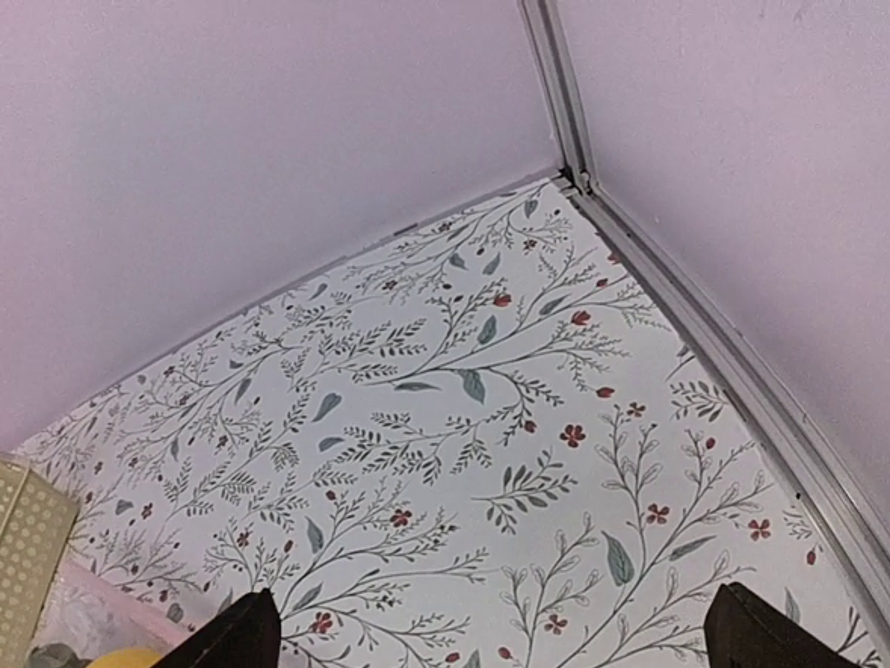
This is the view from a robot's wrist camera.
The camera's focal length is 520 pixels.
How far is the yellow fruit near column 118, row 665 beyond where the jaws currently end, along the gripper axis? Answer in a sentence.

Moving straight along its axis, the tool tip reaches the level of the yellow fruit near column 118, row 665 after 72 millimetres.

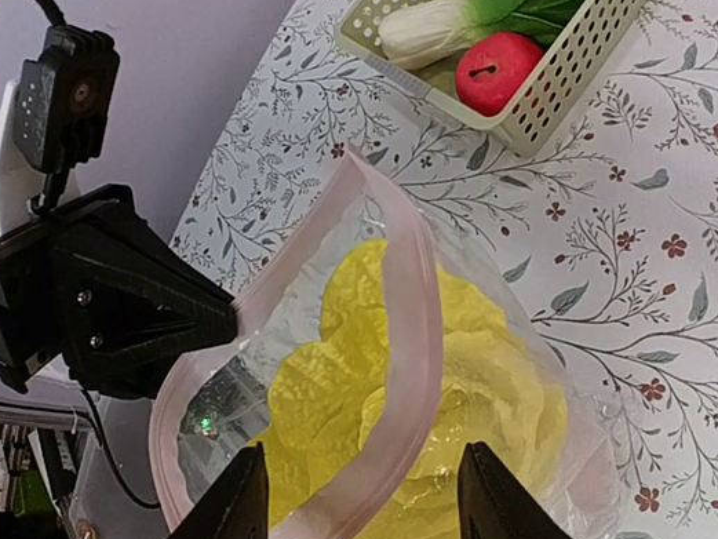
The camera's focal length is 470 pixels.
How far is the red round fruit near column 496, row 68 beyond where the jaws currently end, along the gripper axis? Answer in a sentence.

Moving straight along its axis, the tool tip reaches the level of the red round fruit near column 496, row 68 after 274 millimetres.

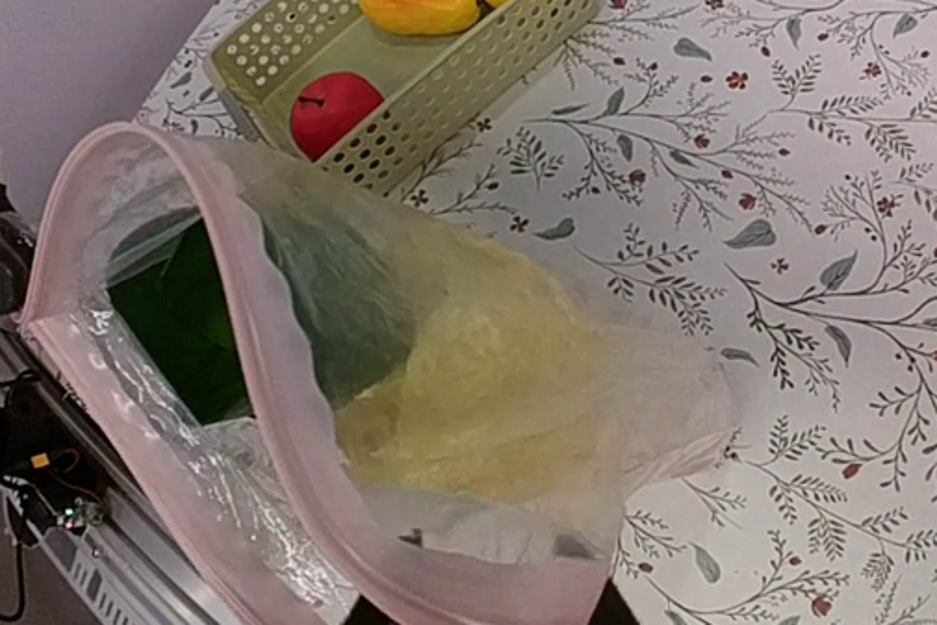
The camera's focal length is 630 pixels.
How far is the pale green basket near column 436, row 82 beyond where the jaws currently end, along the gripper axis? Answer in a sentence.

Moving straight along its axis, the tool tip reaches the level of the pale green basket near column 436, row 82 after 372 millimetres.

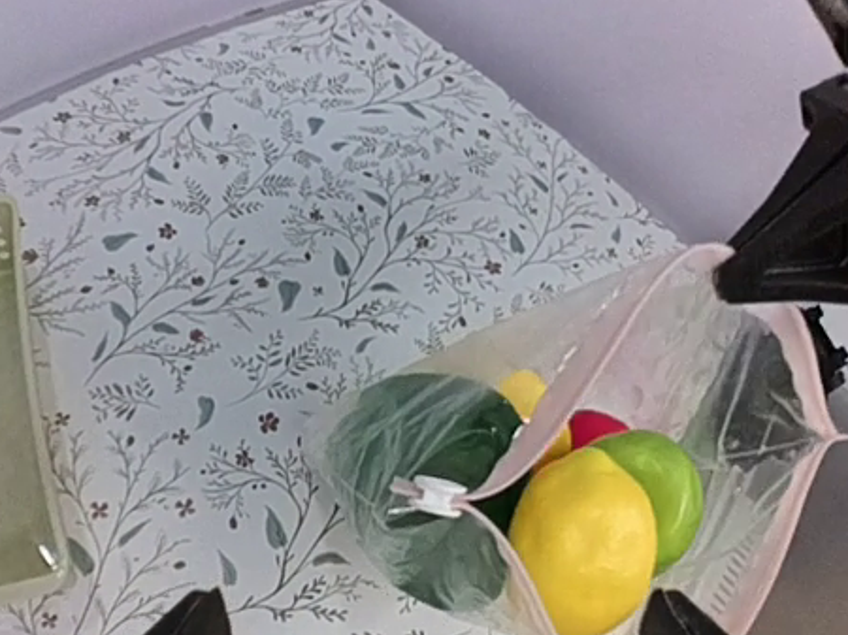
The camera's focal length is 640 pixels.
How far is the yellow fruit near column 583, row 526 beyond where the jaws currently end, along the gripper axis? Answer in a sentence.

Moving straight along its axis, the tool tip reaches the level of the yellow fruit near column 583, row 526 after 105 millimetres.

